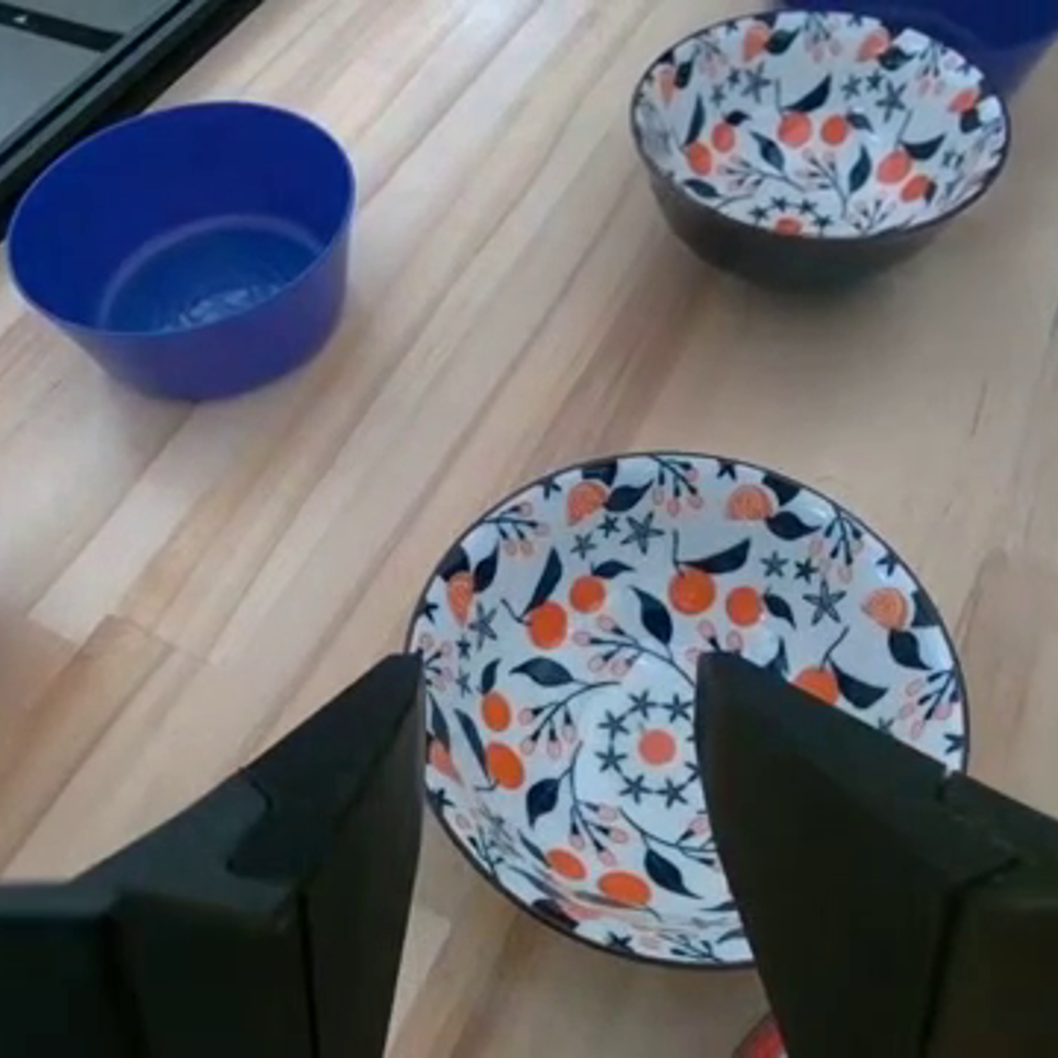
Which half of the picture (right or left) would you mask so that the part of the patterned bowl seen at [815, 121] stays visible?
Left

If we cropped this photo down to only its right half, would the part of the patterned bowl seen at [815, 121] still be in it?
Yes

